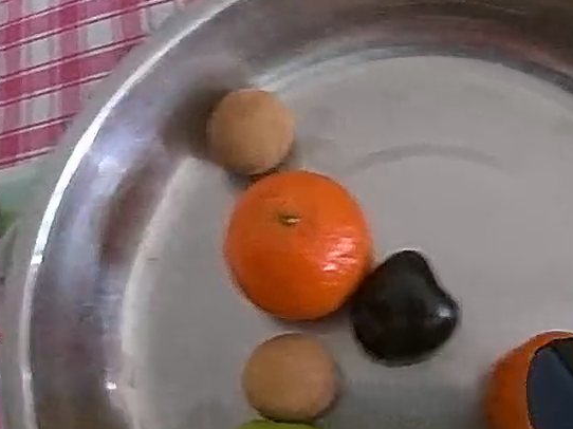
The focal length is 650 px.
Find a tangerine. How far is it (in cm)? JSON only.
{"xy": [299, 245], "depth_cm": 16.4}
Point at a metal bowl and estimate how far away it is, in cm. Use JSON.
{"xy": [494, 97], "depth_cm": 20.3}
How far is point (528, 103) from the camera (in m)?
0.199
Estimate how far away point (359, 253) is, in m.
0.168
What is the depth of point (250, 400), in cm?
17.0
